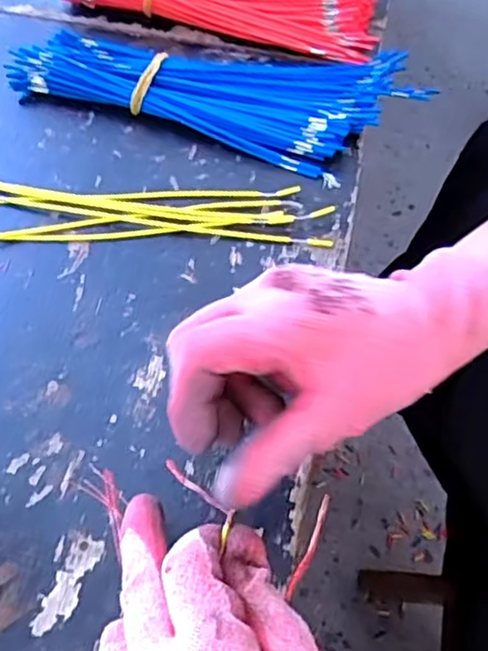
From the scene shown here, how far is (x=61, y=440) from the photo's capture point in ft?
1.134

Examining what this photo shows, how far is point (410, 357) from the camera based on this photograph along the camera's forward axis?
26.8 cm

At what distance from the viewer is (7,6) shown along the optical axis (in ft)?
1.643

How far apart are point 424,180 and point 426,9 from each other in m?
0.436

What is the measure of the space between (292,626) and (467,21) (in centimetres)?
134.9

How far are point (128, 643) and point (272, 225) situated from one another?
0.251 m

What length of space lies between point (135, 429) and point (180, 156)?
19.1cm

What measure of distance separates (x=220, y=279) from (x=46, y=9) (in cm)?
28.0

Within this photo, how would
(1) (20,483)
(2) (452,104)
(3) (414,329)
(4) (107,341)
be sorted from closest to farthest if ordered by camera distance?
(3) (414,329)
(1) (20,483)
(4) (107,341)
(2) (452,104)

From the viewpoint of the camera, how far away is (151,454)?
0.342 m

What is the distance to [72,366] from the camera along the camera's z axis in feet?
1.203

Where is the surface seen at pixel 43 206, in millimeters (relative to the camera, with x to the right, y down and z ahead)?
(-127, -76, 417)

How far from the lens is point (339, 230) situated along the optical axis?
409 millimetres

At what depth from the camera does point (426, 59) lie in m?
1.276

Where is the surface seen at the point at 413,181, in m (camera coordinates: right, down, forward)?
(0.291, -0.248, 1.123)

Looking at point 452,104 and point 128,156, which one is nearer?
point 128,156

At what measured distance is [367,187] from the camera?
1119 millimetres

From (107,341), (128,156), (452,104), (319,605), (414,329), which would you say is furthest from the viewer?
(452,104)

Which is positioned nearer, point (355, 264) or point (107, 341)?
point (107, 341)

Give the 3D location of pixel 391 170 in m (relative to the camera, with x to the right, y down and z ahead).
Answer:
(0.255, -0.269, 1.134)

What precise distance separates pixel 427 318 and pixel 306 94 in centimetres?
23.3

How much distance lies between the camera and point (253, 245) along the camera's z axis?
0.401 m
